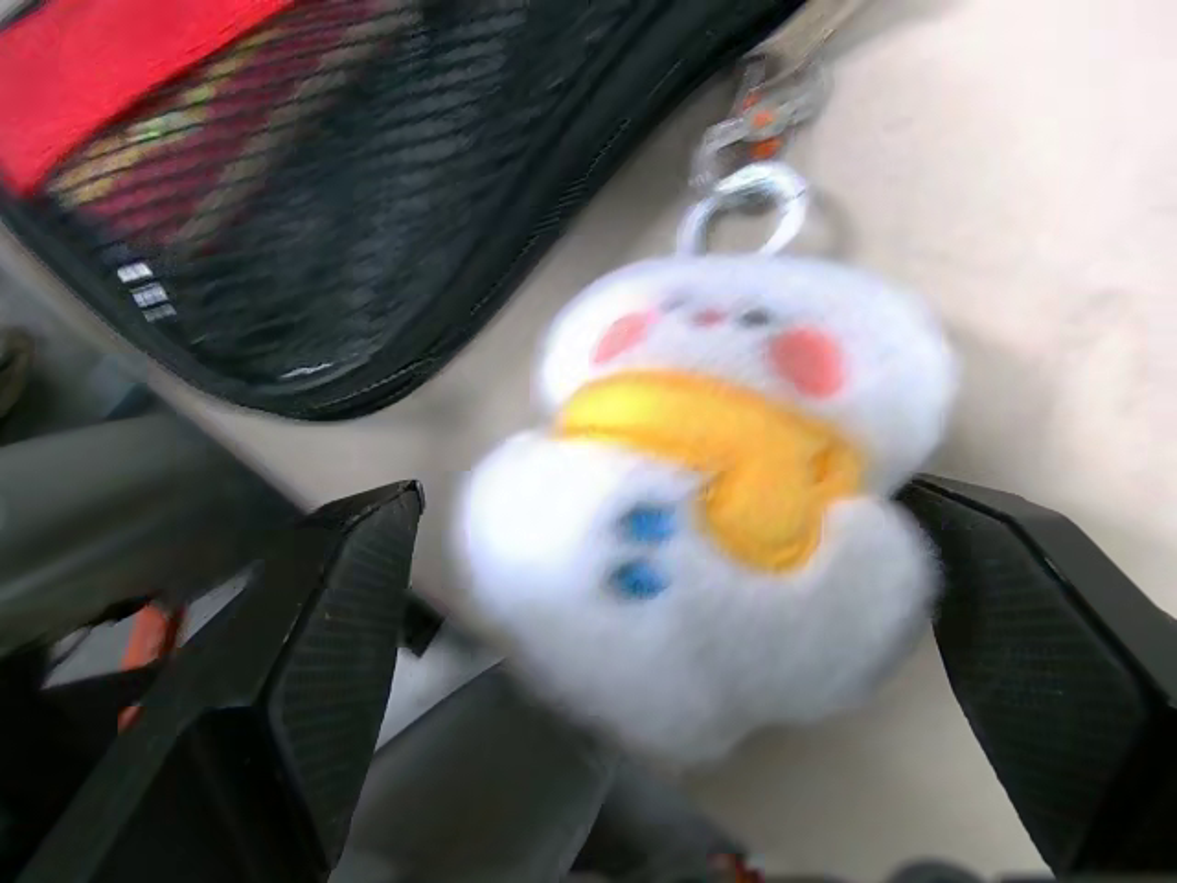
Input: Tell me how wide the small white plush charm is.
Output: 0.055 meters
